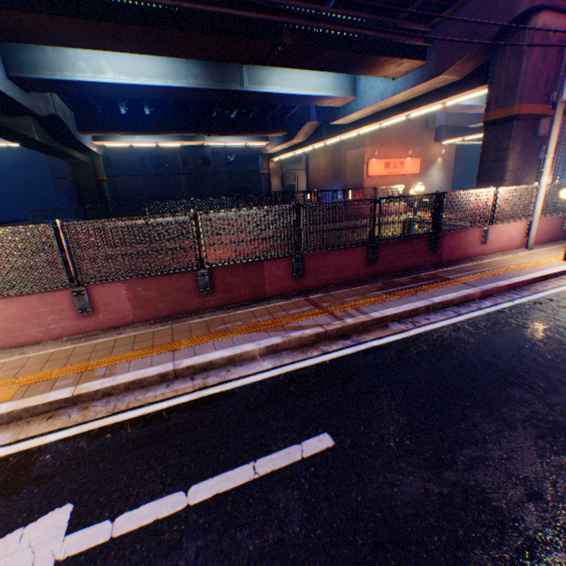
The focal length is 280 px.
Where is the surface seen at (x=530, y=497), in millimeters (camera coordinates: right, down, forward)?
(2283, 1980, 2613)

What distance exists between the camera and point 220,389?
4.30 m

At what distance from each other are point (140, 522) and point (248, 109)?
93.6ft

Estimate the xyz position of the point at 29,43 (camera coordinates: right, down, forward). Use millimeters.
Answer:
(-8673, -8189, 9688)

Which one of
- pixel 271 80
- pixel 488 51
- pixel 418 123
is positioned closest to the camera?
pixel 488 51

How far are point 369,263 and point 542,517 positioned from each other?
6073 millimetres

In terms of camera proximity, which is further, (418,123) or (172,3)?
(418,123)

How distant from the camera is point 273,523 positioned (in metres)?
2.54

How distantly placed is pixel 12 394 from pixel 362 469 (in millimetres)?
4904

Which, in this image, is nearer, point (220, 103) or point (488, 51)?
point (488, 51)

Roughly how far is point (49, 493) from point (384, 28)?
17.2 m

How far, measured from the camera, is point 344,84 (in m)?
17.5

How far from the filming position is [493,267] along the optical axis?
8.59 metres

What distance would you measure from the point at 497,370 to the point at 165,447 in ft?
15.8

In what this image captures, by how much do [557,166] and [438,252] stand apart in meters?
8.19

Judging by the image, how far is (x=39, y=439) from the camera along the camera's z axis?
359 centimetres

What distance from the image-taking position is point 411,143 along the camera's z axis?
2945cm

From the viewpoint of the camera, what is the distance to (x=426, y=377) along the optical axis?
14.1ft

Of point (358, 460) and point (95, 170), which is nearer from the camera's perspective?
point (358, 460)

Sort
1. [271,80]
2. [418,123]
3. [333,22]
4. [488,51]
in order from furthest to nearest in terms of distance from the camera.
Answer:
[418,123]
[271,80]
[488,51]
[333,22]

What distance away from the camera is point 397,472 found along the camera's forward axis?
2.91 metres

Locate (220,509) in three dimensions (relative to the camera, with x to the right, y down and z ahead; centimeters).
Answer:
(-59, 214, 267)

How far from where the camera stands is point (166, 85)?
46.6 ft
